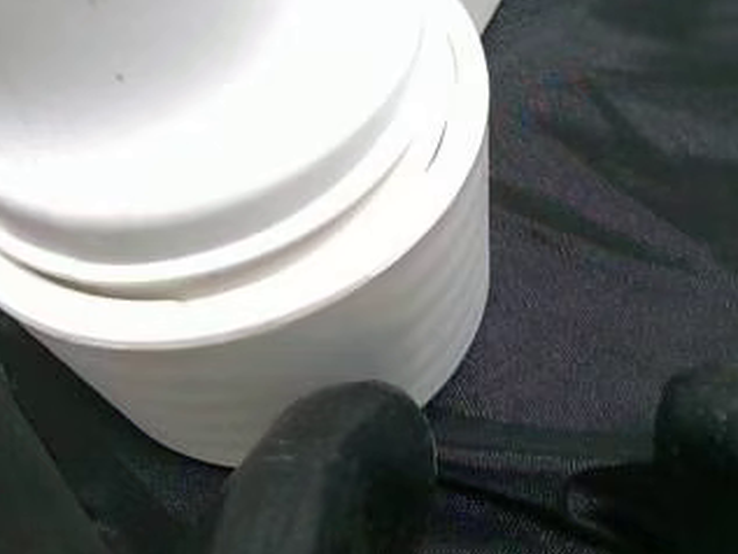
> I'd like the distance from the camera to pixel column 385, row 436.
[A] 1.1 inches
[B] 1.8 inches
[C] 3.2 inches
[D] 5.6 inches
C
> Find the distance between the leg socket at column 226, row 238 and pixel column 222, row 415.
1.1 inches
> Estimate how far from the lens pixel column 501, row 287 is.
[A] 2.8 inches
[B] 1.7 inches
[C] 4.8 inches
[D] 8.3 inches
C
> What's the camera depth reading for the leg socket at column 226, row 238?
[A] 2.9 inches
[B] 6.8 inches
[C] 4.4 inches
A
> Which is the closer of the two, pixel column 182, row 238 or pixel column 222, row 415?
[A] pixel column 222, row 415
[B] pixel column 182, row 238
B
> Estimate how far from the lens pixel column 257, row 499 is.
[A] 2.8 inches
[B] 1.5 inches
A
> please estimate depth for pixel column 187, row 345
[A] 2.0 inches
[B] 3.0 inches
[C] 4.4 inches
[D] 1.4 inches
B
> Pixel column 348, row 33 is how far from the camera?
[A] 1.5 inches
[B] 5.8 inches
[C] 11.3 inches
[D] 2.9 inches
D
